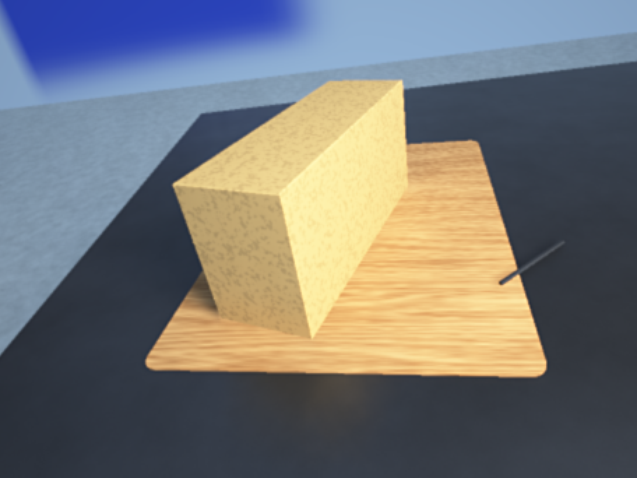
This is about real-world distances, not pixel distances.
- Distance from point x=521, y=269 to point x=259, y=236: 19 centimeters
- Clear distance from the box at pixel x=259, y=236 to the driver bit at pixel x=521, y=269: 11 centimeters
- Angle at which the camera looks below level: 32 deg
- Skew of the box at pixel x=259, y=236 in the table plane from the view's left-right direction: 64 deg
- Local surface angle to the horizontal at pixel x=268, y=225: 90 deg
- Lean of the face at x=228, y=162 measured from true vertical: 90 deg
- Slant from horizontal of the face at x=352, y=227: 90 deg
